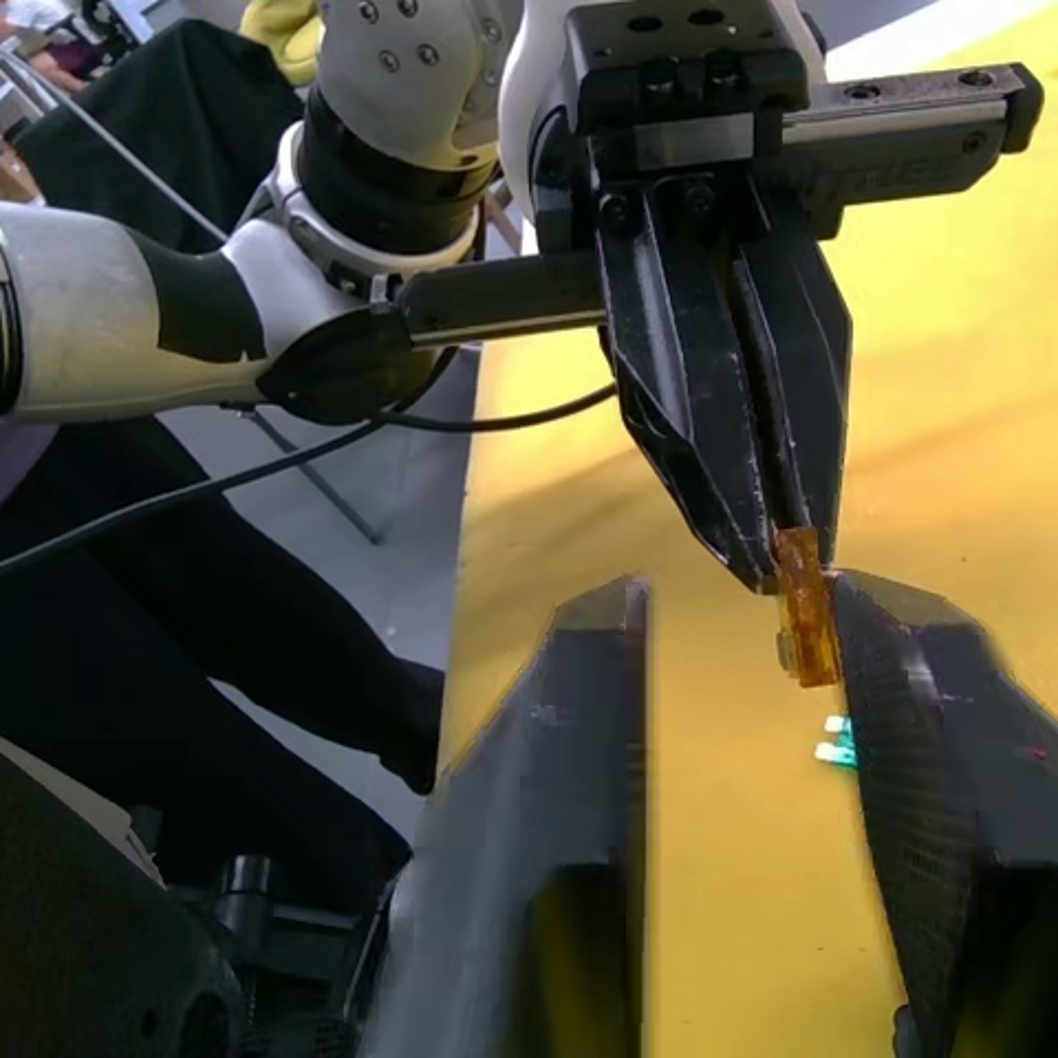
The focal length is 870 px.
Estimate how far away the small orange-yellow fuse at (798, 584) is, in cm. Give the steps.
Physical size: about 2.0 cm
Edges: (791, 527), (813, 687)
Size in the image = sqrt((813 - 791)^2 + (687 - 527)^2) = 162 px
Depth = focal length * physical size / size in the image = 870 * 2.0 / 162 = 10.7 cm
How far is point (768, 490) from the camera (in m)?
0.118
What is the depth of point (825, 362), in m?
0.125
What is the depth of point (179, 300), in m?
0.290
